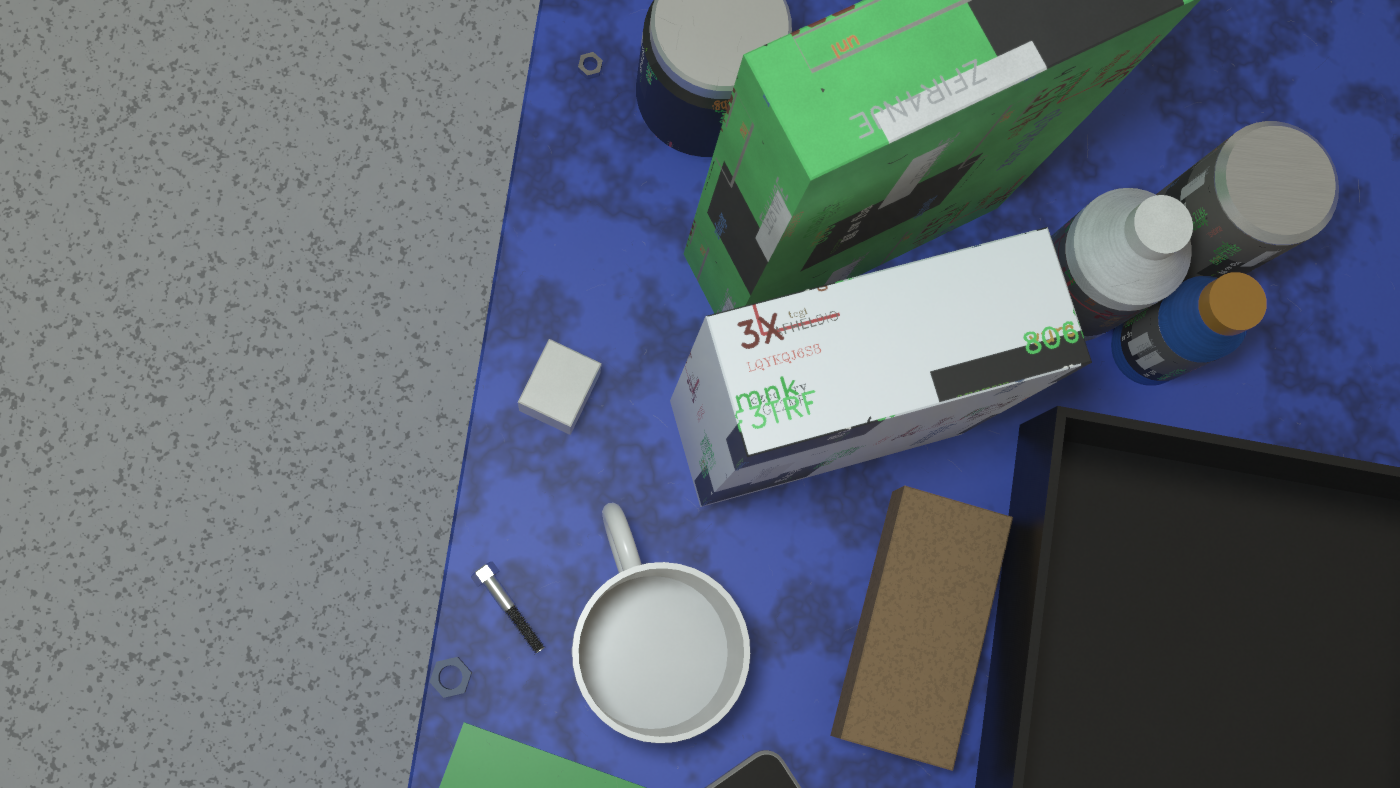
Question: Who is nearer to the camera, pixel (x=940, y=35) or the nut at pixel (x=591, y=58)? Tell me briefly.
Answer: The nearer one is pixel (x=940, y=35).

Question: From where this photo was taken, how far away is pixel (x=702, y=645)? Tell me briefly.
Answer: Close to 31.2 in.

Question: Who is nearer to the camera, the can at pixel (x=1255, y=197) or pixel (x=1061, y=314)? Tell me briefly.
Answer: Should be pixel (x=1061, y=314).

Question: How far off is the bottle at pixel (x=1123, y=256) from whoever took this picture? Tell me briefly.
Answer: 29.1 in or so.

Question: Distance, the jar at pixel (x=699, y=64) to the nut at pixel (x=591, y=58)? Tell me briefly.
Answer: It comes to 4.6 in.

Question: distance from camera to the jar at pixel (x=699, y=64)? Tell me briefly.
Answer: Close to 29.5 in.

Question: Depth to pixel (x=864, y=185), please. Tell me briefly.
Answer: The depth is 23.9 in.

